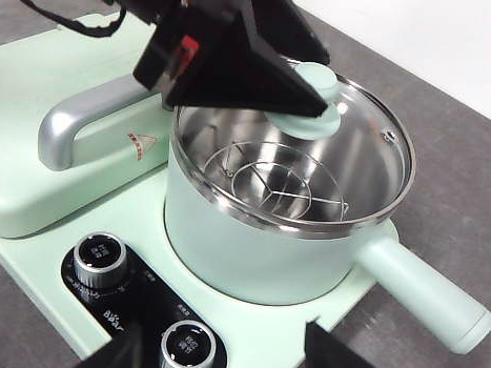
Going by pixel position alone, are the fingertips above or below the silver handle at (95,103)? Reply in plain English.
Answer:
The fingertips appear below the silver handle at (95,103) in the picture.
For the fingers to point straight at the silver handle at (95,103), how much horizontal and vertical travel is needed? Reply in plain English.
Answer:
Jog 8.6 centimeters to the left and 3.3 centimeters up.
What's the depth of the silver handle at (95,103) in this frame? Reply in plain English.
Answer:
The camera is 32.0 centimeters from the silver handle at (95,103).
